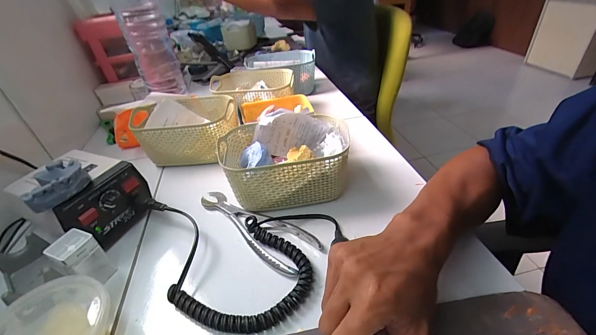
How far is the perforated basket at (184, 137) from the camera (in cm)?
51.9
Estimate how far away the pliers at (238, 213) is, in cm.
36.6
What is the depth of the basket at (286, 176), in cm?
39.8
